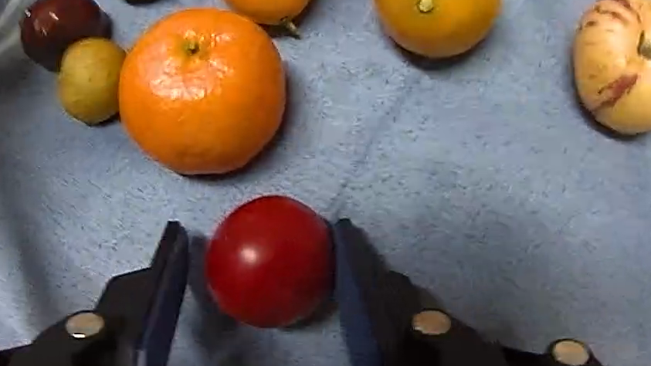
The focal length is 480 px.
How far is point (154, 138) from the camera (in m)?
0.117
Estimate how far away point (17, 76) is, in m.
0.167
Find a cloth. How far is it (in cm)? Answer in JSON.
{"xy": [23, 204], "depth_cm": 14.3}
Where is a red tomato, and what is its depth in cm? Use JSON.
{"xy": [267, 256], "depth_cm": 10.2}
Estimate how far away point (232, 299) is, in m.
0.103
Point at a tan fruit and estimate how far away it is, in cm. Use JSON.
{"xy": [628, 54], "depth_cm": 9.9}
